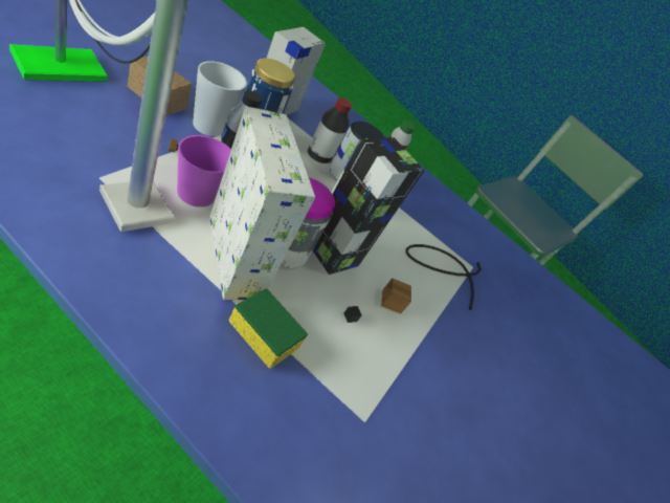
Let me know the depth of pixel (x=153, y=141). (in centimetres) 60
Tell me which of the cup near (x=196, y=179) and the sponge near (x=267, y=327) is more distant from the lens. cup
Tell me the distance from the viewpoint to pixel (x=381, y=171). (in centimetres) 64
